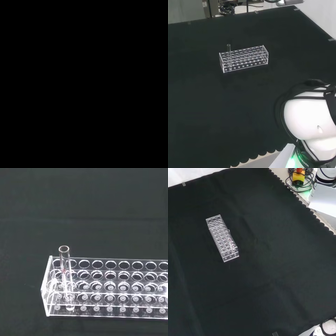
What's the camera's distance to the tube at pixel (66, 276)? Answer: About 52.6 cm
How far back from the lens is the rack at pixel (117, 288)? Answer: About 56.4 cm
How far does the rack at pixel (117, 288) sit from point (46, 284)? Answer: About 12.4 cm
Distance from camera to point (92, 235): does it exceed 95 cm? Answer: No
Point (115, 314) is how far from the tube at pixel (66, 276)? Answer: About 12.2 cm
